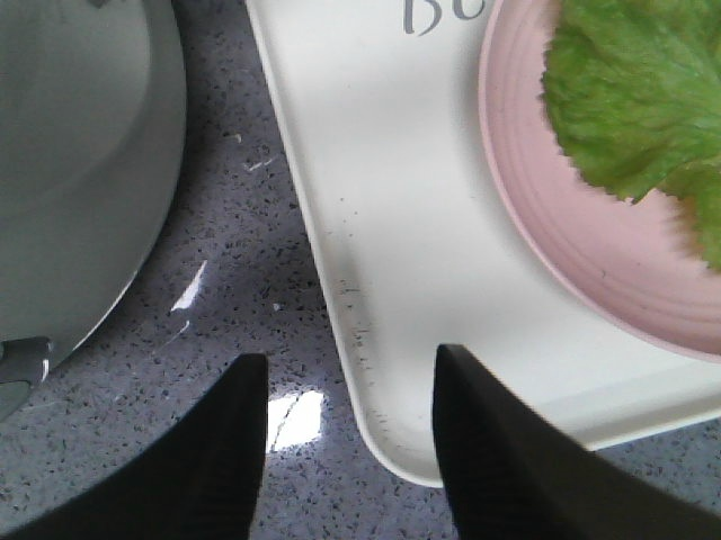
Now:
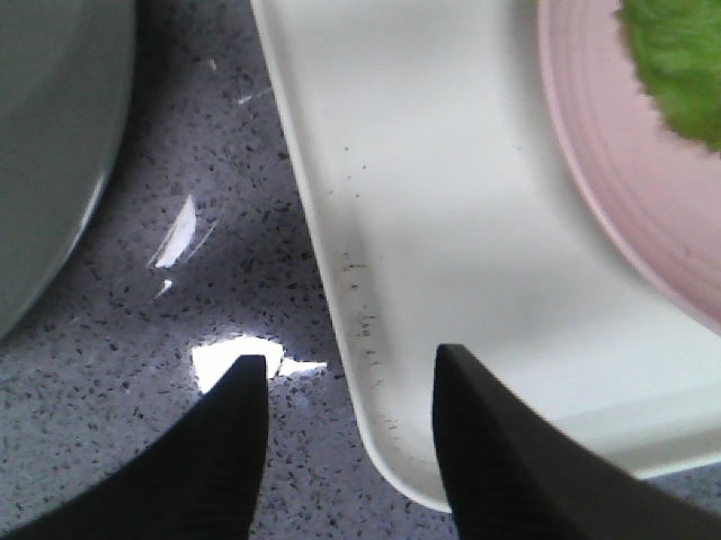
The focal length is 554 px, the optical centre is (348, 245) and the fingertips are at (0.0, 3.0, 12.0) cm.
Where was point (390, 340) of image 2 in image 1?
[379, 349]
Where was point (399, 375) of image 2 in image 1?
[387, 378]
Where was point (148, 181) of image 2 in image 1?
[187, 227]
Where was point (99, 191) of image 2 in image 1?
[157, 232]
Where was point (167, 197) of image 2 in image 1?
[202, 239]
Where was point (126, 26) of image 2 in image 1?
[180, 112]
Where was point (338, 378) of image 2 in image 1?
[338, 382]
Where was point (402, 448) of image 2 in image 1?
[391, 438]
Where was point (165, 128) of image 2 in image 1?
[201, 186]
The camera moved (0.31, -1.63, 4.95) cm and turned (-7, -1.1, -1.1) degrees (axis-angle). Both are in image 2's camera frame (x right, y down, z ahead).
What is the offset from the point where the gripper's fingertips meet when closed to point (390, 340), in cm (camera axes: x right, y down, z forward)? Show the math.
Match in image 1: (379, 349)
Lens distortion: small
Corrected for the turn = (379, 349) rotated by (7, 1.1, 1.1) degrees = (388, 281)
Disparity in y = 281 - 340 = -59 px
Pixels from centre = 281 - 245 = 36 px
Depth = (focal length * move down - pixels from centre * move ahead) / disparity = (554 * (-1.63) - 36 * 4.95) / (-59) = (-903.02 - 178.2) / (-59) = -1081.22 / (-59) = 18.3 cm
Right of the camera = (x - centre x) * depth / focal length = (390 - 348) * 18.3 / 554 = 1.4 cm
Down from the camera = (y - centre y) * depth / focal length = (340 - 245) * 18.3 / 554 = 3.1 cm
From the fingertips = (right, down, depth) - fingertips = (1.4, 3.1, 18.3) - (0.0, 3.0, 12.0) = (1.4, 0.1, 6.3) cm
Between the fingers? no
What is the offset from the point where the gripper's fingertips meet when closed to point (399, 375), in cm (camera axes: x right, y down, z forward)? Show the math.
Match in image 1: (387, 378)
Lens distortion: small
Corrected for the turn = (387, 378) rotated by (7, 1.1, 1.1) degrees = (395, 309)
Disparity in y = 309 - 375 = -66 px
Pixels from centre = 309 - 245 = 64 px
Depth = (focal length * move down - pixels from centre * move ahead) / disparity = (554 * (-1.63) - 64 * 4.95) / (-66) = (-903.02 - 316.8) / (-66) = -1219.82 / (-66) = 18.5 cm
Right of the camera = (x - centre x) * depth / focal length = (399 - 348) * 18.5 / 554 = 1.7 cm
Down from the camera = (y - centre y) * depth / focal length = (375 - 245) * 18.5 / 554 = 4.3 cm
From the fingertips = (right, down, depth) - fingertips = (1.7, 4.3, 18.5) - (0.0, 3.0, 12.0) = (1.7, 1.3, 6.5) cm
Between the fingers? no
